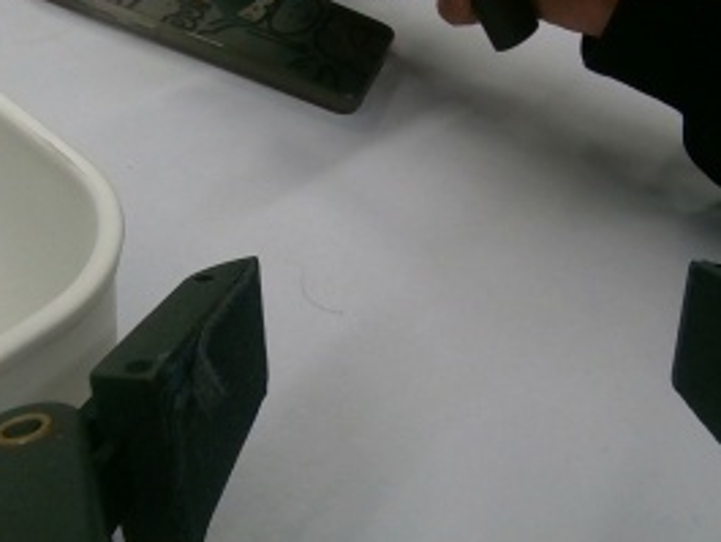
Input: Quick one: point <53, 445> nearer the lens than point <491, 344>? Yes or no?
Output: Yes
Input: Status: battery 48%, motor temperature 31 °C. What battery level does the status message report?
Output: The battery is at 48%.
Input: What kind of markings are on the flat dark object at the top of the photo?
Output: It has pale lettering and dark curved lines on it.
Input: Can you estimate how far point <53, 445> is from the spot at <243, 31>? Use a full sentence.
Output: Between the spot at <243, 31> and point <53, 445>, the distance is 25.8 cm.
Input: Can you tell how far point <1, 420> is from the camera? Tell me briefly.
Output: Point <1, 420> lies at roughly 6.7 cm from the camera.
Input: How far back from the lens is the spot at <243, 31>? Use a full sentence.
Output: The spot at <243, 31> lies at roughly 28.3 cm from the camera.
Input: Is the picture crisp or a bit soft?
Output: The picture is a bit soft and grainy.
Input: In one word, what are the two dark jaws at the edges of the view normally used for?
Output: Gripping
